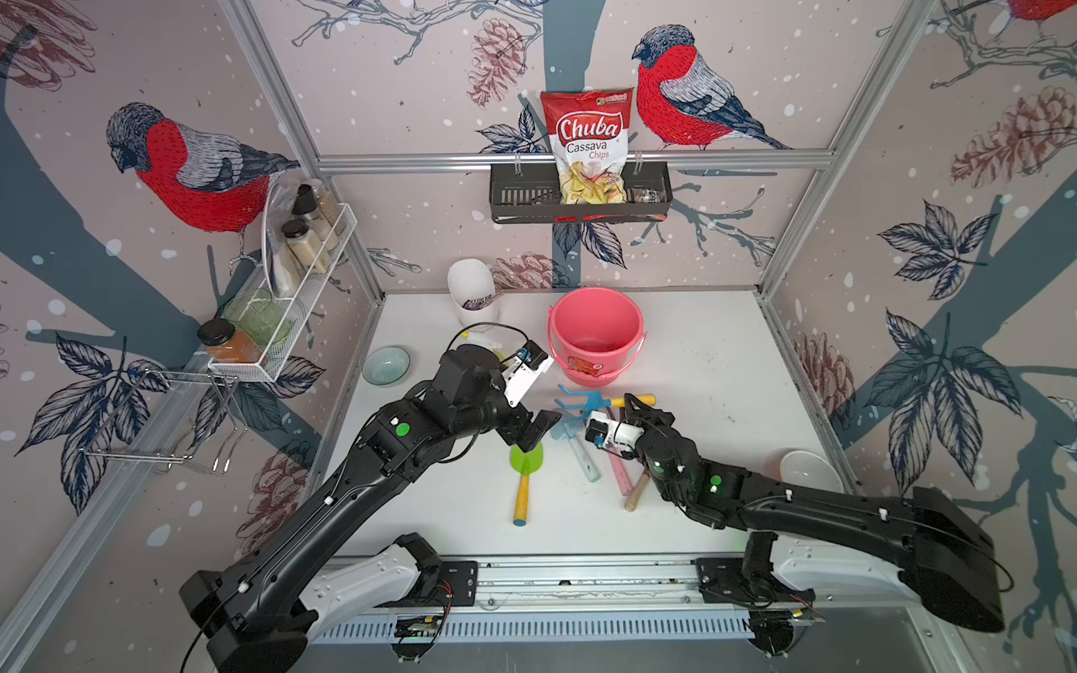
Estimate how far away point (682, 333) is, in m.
1.141
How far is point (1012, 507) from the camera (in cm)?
61.9
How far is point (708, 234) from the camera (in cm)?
117.5
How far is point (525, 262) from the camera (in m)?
1.220
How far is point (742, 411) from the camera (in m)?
0.979
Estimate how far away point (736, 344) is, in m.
1.116
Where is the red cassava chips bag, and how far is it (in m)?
(590, 146), 0.835 m
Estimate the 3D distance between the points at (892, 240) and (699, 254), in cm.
47.2
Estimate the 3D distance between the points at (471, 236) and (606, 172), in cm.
45.0
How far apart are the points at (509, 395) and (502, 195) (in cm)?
54.5
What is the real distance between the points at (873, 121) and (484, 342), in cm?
95.1
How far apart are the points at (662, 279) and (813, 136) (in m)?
0.511
